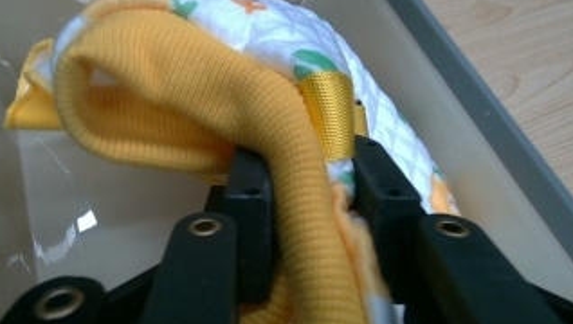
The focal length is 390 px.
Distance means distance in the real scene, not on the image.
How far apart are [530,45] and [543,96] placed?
49 mm

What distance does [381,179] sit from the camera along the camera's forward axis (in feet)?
0.269

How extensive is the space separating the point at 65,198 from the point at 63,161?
21 millimetres

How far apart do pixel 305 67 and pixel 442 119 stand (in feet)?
0.339

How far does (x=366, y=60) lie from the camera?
0.659 feet

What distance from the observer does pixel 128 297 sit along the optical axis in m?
0.064

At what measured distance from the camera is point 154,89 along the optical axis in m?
0.084

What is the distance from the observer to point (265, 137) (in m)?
0.084

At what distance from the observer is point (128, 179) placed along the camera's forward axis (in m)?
0.197

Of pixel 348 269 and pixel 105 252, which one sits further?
pixel 105 252

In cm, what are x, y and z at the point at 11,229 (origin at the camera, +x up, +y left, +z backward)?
(-2.9, 11.9, -16.4)

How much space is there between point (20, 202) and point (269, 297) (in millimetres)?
157

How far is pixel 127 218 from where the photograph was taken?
189 mm

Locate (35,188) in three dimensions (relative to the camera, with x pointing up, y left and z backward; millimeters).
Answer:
(-13, 123, -185)

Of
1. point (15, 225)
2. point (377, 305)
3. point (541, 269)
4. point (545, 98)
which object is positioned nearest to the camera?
point (377, 305)

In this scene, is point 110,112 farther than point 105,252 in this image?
No

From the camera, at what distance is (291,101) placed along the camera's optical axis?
0.275ft

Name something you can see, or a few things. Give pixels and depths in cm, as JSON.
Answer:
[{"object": "cloth", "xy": [182, 98], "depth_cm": 8.5}]
